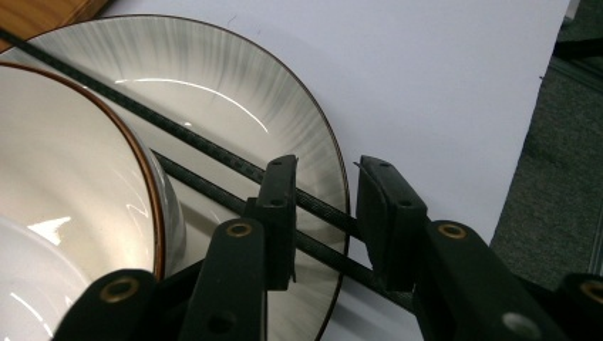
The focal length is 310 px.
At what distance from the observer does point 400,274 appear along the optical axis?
78mm

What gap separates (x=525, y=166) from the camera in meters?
0.828

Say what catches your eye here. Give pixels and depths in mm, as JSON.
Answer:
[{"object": "grey plate", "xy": [285, 107], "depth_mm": 138}, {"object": "bowl", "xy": [73, 213], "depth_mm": 122}]

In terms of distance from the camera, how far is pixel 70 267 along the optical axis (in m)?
0.106

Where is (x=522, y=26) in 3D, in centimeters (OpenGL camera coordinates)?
(13.5, 8.8, -18.7)

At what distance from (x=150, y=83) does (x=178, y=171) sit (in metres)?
0.049

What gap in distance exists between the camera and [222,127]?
0.147 metres

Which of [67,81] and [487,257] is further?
[67,81]

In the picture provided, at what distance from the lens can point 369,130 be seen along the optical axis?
0.529 ft

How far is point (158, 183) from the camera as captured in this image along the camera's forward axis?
0.076 metres

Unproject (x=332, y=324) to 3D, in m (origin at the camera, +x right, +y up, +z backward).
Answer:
(0.013, -0.066, -0.132)

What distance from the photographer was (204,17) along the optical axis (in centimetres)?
17.9

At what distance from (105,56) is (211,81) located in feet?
0.166

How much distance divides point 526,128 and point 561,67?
1051 millimetres

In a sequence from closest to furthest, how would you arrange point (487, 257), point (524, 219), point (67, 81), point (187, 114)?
1. point (487, 257)
2. point (67, 81)
3. point (187, 114)
4. point (524, 219)

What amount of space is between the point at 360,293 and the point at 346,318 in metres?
0.012

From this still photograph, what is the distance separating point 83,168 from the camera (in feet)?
0.384

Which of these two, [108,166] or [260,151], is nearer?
[108,166]
